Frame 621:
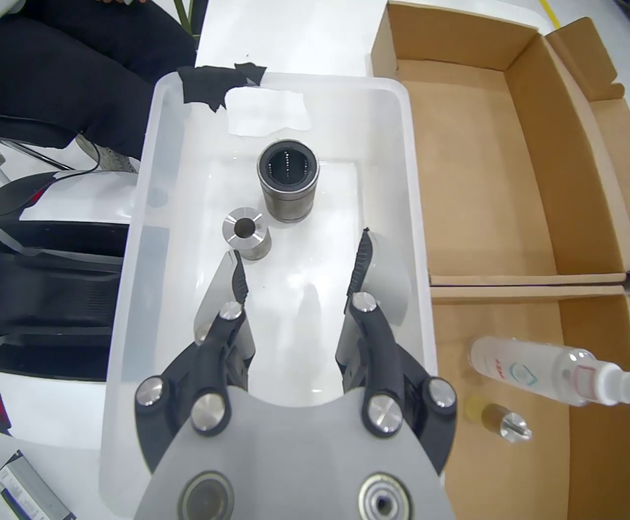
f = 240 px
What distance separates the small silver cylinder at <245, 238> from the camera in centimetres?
approx. 19.7 cm

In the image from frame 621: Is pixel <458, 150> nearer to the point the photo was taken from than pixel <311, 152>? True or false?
false

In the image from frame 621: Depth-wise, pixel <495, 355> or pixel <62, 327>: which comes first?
pixel <495, 355>

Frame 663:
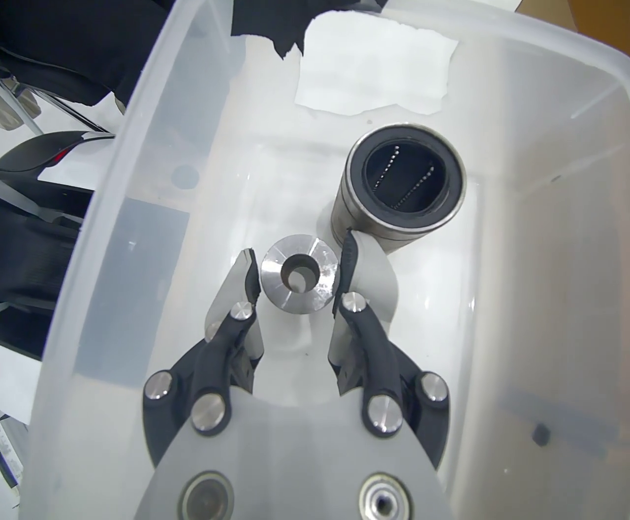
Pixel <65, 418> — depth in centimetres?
approx. 6.1 cm

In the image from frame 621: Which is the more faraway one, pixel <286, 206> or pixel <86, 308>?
pixel <86, 308>

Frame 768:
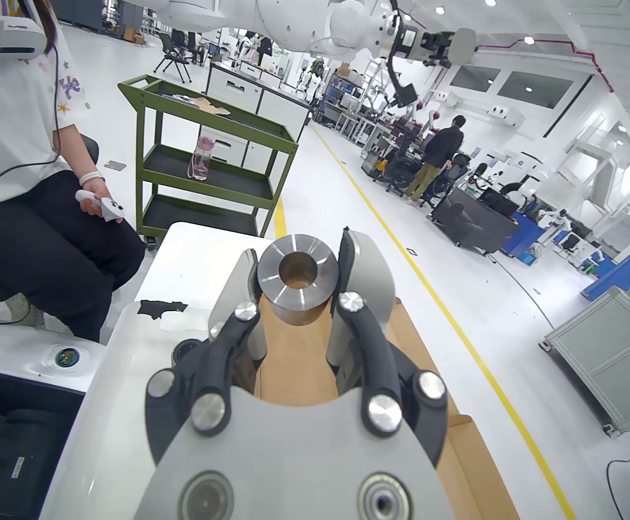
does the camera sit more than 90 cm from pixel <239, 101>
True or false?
true

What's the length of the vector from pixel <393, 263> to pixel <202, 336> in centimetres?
approx. 191.4 cm

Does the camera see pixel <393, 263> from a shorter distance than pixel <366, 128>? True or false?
true

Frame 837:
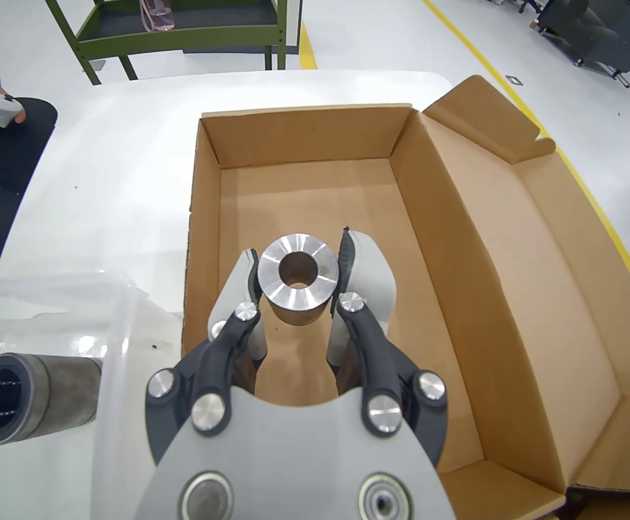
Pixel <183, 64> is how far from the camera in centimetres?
approx. 128.6 cm

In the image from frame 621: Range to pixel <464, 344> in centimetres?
approx. 23.0 cm

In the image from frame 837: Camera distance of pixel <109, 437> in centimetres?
approx. 9.1 cm

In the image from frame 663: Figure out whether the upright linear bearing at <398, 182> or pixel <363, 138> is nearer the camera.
pixel <363, 138>

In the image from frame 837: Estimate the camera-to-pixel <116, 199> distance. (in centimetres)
approx. 25.0 cm

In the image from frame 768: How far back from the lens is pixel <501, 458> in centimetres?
approx. 103.1 cm

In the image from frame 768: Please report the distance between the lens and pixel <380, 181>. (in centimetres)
approx. 405.1 cm

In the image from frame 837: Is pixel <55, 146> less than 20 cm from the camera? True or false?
false

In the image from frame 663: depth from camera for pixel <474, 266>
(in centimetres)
approx. 15.7 cm

